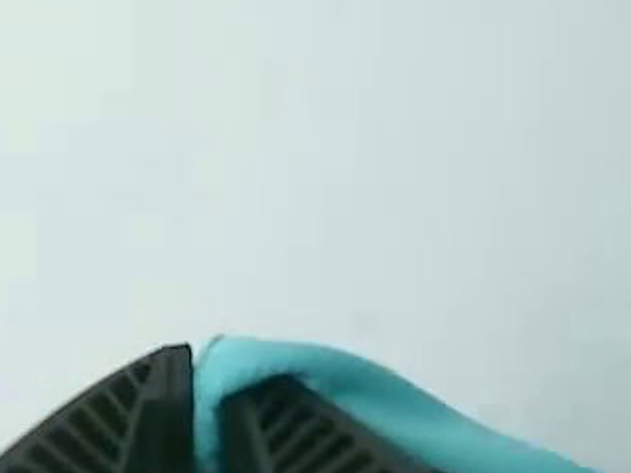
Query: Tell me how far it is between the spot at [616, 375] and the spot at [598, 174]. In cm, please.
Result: That's roughly 11.7 centimetres.
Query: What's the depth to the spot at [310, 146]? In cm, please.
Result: Close to 48.7 centimetres.
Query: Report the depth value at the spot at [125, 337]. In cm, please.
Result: It's 50.3 centimetres away.
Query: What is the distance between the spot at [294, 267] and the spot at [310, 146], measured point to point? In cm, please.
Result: About 6.8 centimetres, straight-line.
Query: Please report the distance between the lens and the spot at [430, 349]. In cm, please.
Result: Estimated at 51.2 centimetres.
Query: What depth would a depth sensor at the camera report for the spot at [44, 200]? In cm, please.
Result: That's 48.6 centimetres.
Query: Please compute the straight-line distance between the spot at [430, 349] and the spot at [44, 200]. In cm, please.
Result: Approximately 23.3 centimetres.
